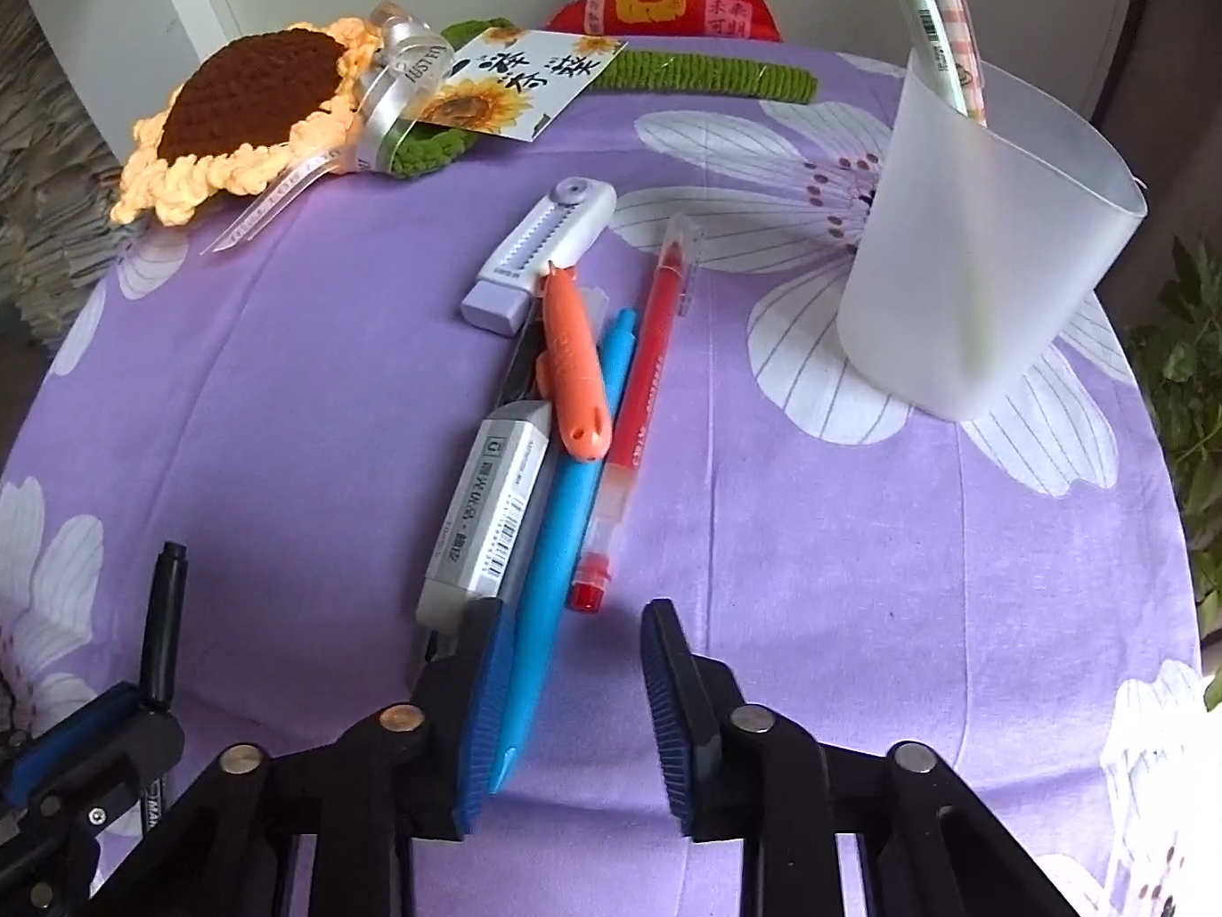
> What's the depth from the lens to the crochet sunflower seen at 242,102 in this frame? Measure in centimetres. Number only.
20.0
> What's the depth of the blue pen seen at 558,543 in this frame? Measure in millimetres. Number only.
134
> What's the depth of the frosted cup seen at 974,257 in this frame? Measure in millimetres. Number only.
99
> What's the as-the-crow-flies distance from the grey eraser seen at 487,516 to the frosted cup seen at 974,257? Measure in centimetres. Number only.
13.6
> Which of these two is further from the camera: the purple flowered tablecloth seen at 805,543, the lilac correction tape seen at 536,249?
lilac correction tape
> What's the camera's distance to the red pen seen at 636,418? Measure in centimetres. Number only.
15.1
